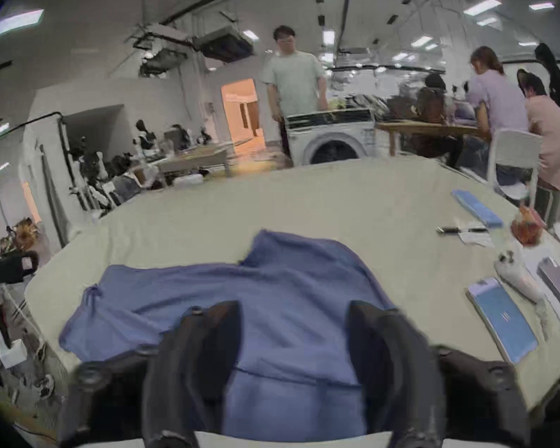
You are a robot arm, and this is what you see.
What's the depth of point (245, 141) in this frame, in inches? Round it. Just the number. 241
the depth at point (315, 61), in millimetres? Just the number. 1462
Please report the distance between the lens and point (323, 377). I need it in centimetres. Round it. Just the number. 18
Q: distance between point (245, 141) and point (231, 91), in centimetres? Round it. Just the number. 171
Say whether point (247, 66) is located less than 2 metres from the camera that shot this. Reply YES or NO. NO.
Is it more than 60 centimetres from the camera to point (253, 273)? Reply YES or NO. NO.
